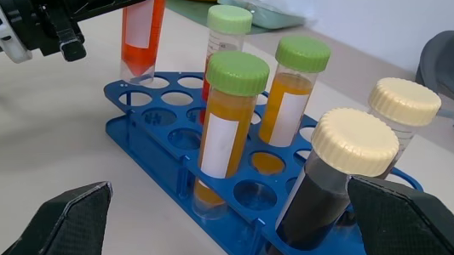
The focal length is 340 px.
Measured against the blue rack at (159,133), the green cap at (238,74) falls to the right in the image.
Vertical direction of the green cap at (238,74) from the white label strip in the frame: up
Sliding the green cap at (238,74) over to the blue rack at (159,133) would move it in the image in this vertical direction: down.
